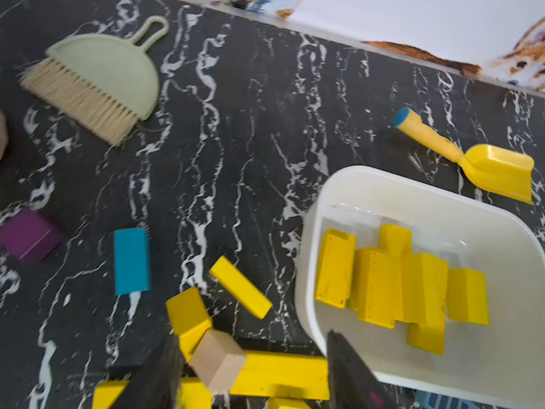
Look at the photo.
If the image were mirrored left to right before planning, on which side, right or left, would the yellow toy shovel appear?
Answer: Left.
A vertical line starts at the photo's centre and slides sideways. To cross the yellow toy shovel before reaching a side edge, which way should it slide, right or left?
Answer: Right.
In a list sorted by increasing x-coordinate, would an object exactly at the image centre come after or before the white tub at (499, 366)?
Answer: Before.
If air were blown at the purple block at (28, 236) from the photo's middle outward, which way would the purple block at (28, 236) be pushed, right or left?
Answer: Left.
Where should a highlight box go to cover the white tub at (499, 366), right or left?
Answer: Right.
